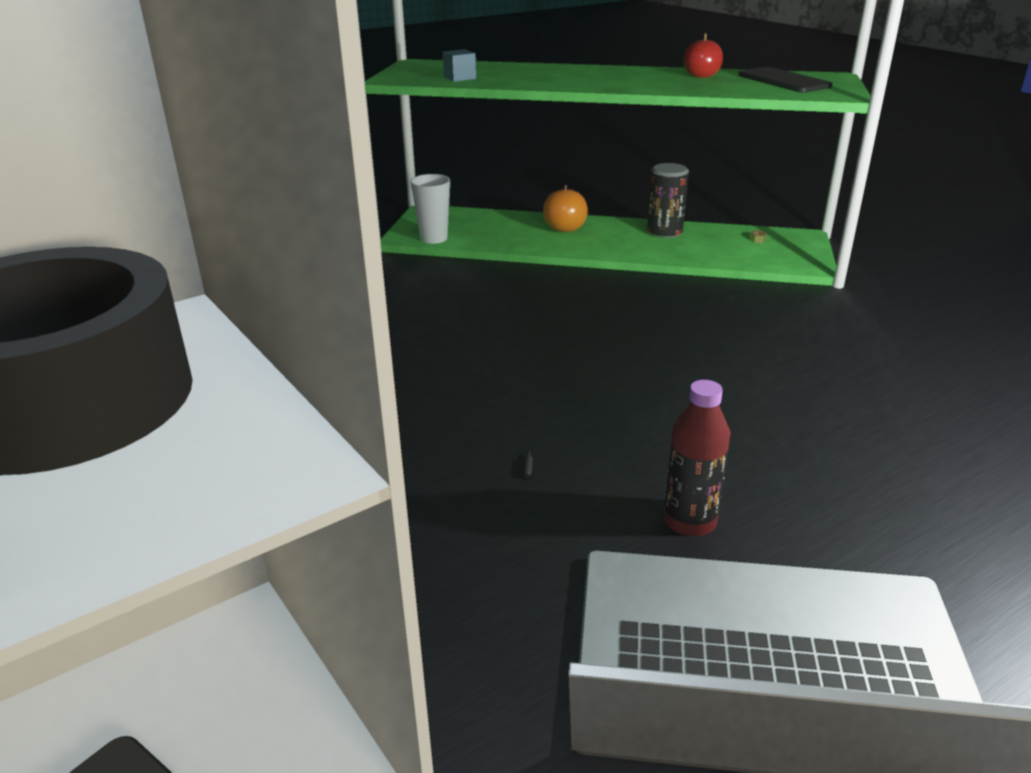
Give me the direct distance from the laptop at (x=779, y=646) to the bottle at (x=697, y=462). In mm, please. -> 187 millimeters
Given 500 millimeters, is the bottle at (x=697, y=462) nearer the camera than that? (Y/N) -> N
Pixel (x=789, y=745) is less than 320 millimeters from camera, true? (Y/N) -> N
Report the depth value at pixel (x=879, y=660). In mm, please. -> 735 millimeters
